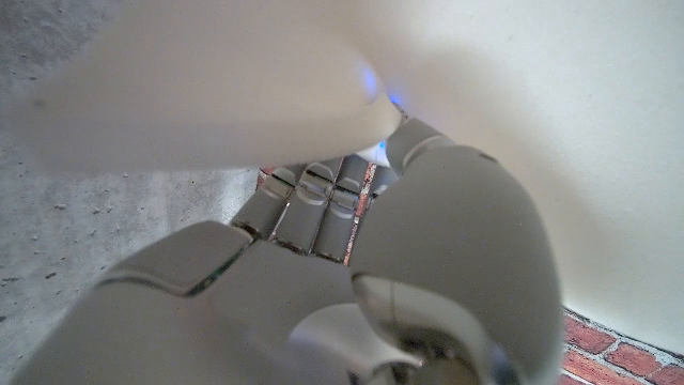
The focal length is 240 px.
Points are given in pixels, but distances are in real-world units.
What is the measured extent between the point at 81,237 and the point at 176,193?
150 mm

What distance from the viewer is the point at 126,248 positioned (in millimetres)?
415

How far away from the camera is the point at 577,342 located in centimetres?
50.2

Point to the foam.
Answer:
[534, 139]

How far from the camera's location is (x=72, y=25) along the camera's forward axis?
0.26 m

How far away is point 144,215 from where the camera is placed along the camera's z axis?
425mm

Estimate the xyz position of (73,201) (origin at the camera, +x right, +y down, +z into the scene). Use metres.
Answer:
(-0.368, 0.001, 0.320)

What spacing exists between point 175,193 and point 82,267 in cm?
16.6

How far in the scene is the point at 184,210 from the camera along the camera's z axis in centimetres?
50.5

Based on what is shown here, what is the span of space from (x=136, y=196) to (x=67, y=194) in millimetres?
86

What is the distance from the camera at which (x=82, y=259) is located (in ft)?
1.17

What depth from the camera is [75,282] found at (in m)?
0.36

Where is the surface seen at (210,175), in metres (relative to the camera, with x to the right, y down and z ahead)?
(-0.310, -0.053, 0.539)

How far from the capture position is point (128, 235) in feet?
1.35
